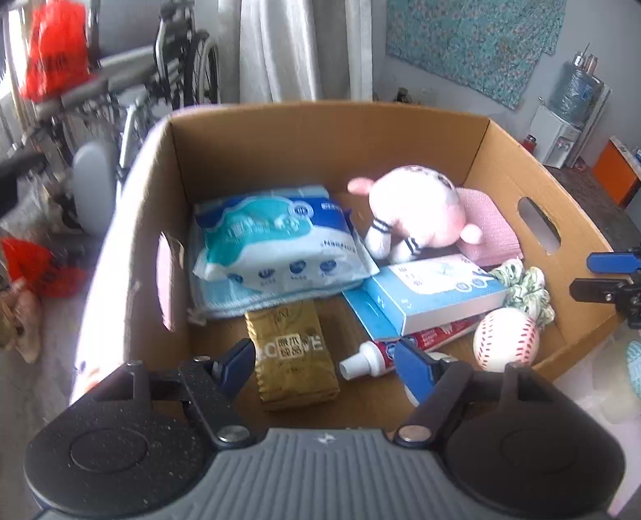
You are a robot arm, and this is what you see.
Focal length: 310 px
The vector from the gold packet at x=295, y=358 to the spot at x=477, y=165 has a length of 35.8 centimeters.
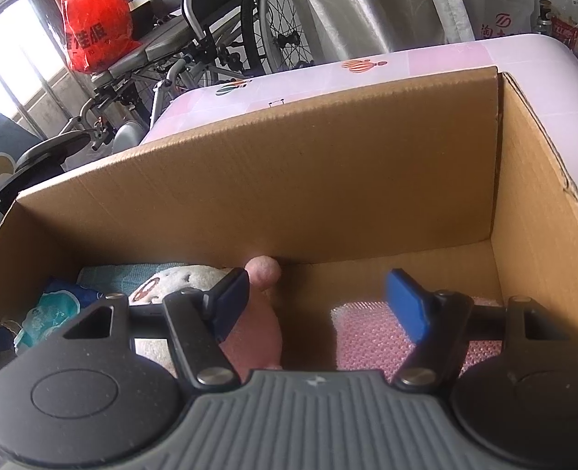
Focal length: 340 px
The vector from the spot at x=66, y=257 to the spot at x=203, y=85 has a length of 66.5 centimeters.
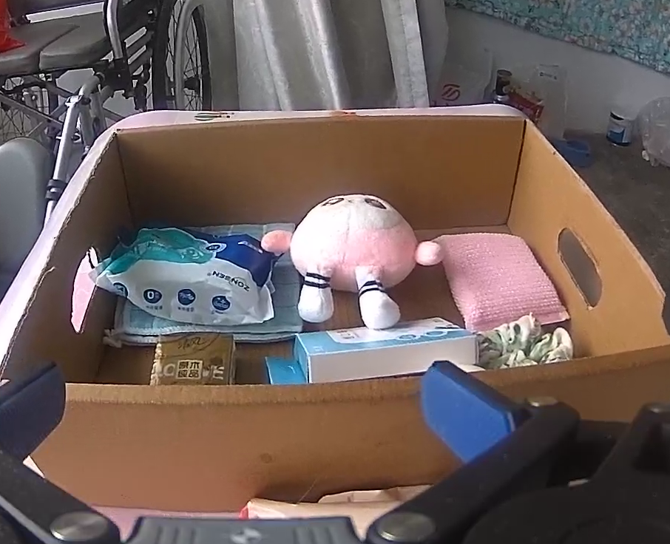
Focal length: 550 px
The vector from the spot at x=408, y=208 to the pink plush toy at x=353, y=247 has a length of 13.2 centimeters.
